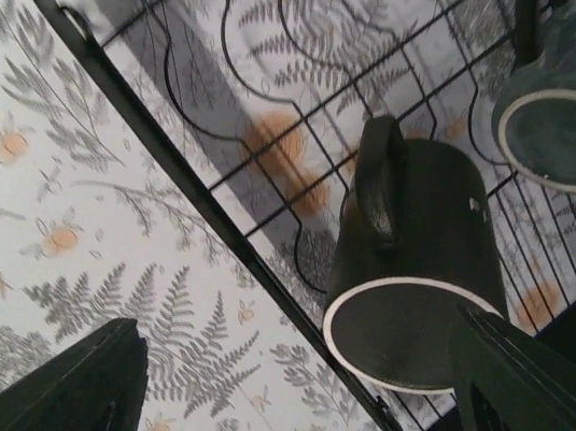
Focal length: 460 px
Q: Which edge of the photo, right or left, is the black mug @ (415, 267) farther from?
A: left
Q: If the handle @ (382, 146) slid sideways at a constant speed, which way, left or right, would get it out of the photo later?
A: left
